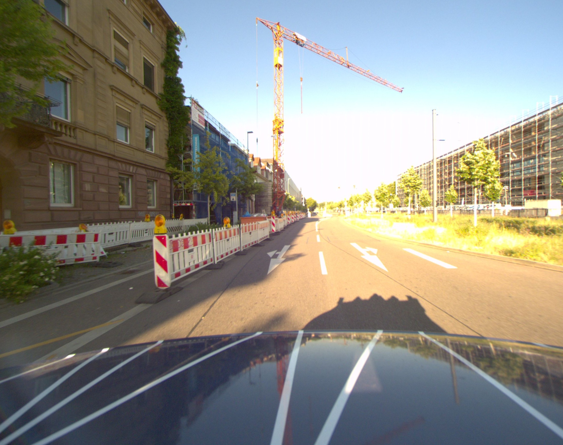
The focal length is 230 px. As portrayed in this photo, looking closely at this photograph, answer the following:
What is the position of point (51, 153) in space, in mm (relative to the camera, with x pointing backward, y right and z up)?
(-9879, -8888, 2707)

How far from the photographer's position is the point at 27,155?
9143mm

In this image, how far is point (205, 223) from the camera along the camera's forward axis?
669 inches

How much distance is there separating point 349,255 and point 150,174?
13.5 metres

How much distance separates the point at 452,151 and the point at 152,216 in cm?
8666

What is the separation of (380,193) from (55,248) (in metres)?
32.8

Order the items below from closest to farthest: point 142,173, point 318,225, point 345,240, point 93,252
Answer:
point 93,252 < point 345,240 < point 142,173 < point 318,225

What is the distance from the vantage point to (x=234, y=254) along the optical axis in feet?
27.9

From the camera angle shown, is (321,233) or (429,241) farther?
(321,233)

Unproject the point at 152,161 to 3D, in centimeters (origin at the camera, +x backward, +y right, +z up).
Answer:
(-1577, -818, 398)

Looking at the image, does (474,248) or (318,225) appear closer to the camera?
(474,248)

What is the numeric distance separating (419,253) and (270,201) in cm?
2169

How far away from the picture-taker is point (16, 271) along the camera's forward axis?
206 inches

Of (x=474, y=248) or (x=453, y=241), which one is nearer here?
(x=474, y=248)

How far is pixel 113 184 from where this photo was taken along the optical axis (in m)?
12.8

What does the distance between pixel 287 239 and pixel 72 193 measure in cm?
998

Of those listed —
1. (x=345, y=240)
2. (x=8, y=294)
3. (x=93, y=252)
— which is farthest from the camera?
(x=345, y=240)

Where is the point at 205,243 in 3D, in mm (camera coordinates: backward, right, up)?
(-6692, -2042, -578)

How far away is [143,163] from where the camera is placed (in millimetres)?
14928

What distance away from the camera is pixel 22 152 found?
898cm

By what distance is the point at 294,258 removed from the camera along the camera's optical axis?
8.36m

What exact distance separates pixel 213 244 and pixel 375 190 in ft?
102

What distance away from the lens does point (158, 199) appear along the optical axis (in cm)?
1629
